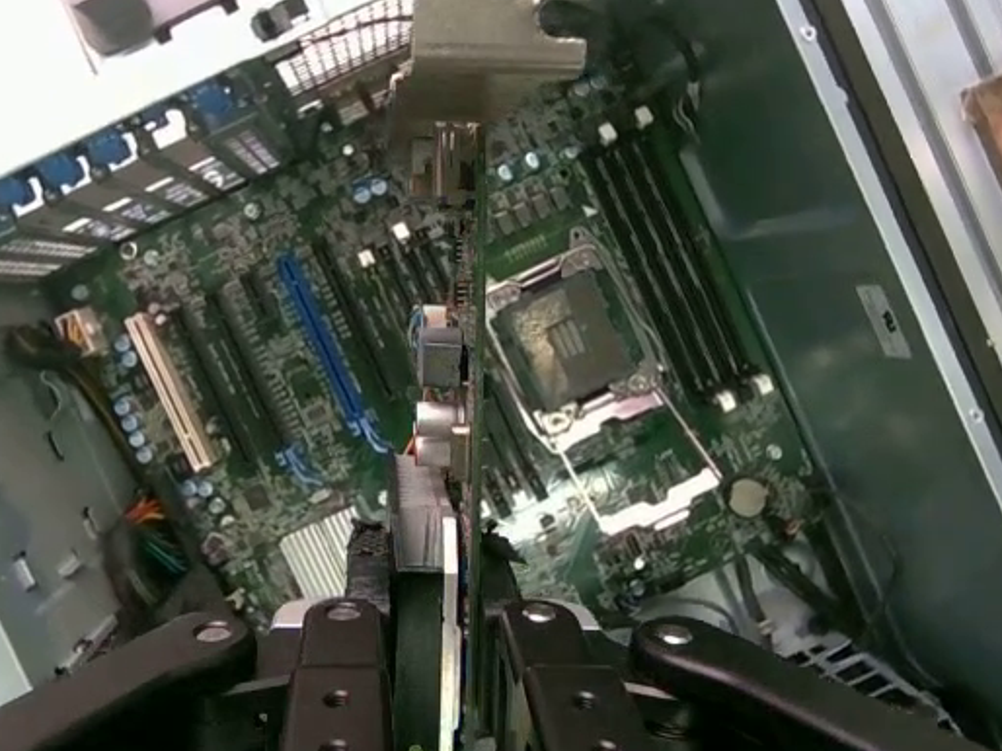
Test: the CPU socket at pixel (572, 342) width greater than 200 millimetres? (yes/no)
no
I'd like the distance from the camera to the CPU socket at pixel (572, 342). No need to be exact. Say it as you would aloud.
three hundred ninety-seven millimetres
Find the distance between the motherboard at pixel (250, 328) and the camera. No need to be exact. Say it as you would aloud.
four hundred one millimetres
